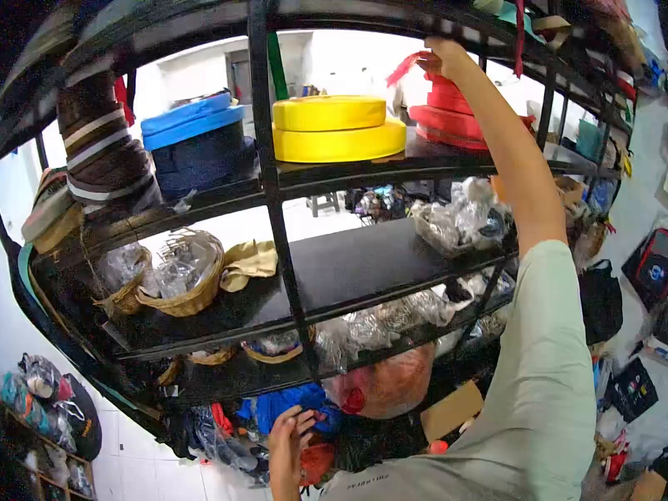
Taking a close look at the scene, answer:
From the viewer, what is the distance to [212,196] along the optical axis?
0.293m

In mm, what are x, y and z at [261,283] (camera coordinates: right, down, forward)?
(-153, 69, 523)

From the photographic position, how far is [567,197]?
0.700 metres

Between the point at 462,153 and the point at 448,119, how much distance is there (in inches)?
2.74

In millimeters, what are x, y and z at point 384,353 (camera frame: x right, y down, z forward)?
(143, 299, 695)

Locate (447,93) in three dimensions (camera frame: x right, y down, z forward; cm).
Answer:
(21.1, -31.2, 39.9)

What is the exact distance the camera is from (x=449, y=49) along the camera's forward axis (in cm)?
26.8

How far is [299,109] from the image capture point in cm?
31.7

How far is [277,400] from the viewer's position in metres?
0.644

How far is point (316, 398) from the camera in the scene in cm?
65.9

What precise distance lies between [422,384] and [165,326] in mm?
809

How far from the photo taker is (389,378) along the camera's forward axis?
71.0 centimetres

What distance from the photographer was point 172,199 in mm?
284

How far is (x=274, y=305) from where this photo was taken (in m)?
0.496
